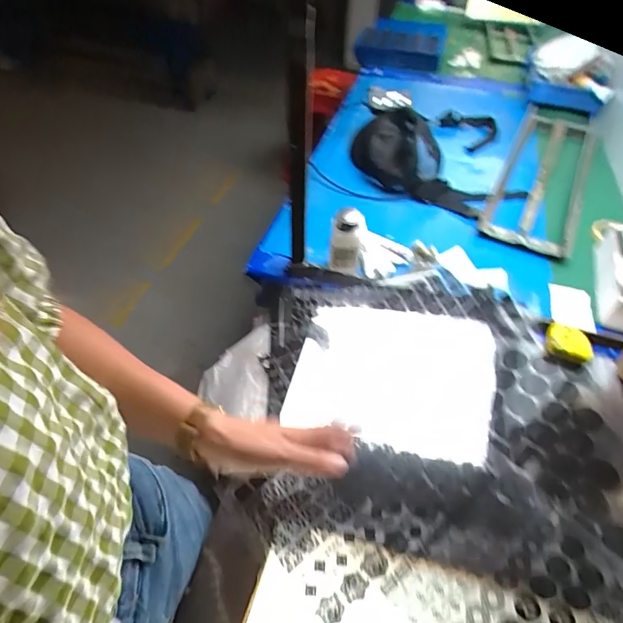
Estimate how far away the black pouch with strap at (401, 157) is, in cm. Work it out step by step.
Endpoints: (373, 117), (476, 220)
Actual size: about 32.4 cm
Apparent size = sqrt((476 - 373)^2 + (220 - 117)^2) = 146 px
Focal length: about 430 px
Distance = focal length * actual size / apparent size = 430 * 32.4 / 146 = 95.4 cm
